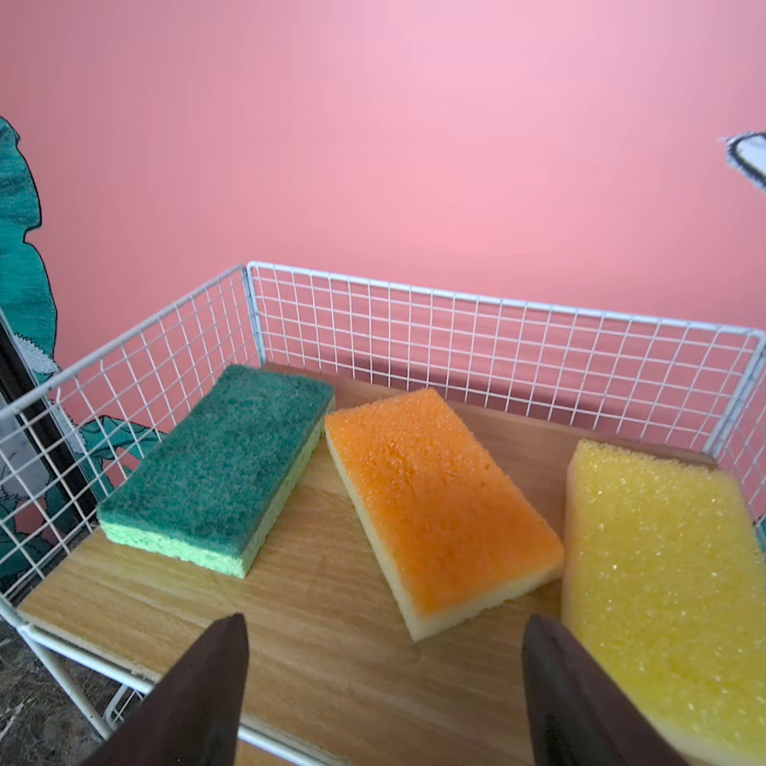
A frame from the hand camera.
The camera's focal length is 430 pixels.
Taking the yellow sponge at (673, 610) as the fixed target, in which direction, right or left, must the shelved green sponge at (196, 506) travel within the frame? right
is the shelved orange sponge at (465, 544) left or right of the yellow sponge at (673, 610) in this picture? left
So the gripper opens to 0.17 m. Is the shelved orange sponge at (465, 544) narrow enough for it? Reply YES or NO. YES
